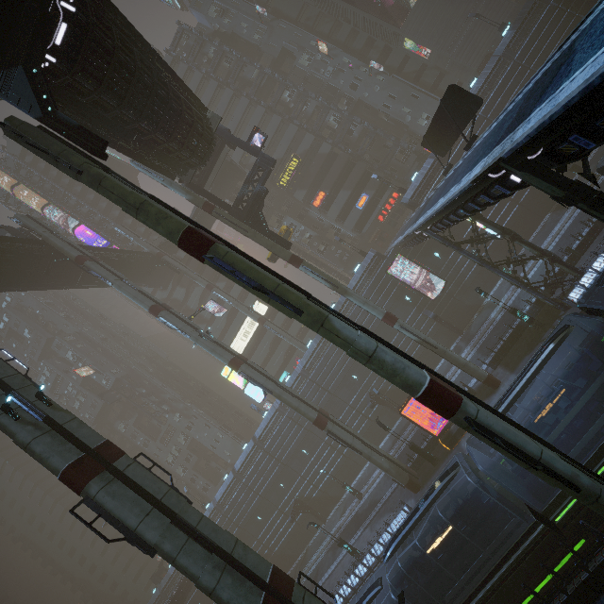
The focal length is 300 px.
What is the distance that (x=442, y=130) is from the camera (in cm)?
2006

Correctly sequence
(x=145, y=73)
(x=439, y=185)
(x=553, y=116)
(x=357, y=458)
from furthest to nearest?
(x=357, y=458), (x=439, y=185), (x=145, y=73), (x=553, y=116)

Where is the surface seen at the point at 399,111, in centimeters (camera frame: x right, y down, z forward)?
(1485, -2891, 4591)

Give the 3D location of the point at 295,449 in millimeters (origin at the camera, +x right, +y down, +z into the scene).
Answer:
(-814, 19593, 40062)

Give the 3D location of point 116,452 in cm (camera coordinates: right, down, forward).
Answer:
(-816, 662, 1328)

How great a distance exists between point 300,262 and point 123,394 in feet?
172

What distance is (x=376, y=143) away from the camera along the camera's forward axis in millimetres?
48281

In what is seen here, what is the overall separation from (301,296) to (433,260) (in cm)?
3015

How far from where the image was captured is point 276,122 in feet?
152

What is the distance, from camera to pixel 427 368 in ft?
32.3

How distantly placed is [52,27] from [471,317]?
39467 millimetres

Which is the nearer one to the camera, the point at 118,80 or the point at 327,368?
the point at 118,80

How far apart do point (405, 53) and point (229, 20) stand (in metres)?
29.0

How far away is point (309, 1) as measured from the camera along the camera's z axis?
47781mm

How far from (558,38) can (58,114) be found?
45278mm

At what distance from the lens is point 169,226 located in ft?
32.7

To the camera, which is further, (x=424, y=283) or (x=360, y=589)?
(x=424, y=283)

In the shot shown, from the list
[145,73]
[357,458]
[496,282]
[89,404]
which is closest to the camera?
[145,73]

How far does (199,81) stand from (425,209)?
4626cm

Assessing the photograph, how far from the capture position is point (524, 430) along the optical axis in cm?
945

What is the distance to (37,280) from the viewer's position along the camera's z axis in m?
31.2

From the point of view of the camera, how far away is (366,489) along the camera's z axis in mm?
34156

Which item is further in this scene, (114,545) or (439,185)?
(114,545)
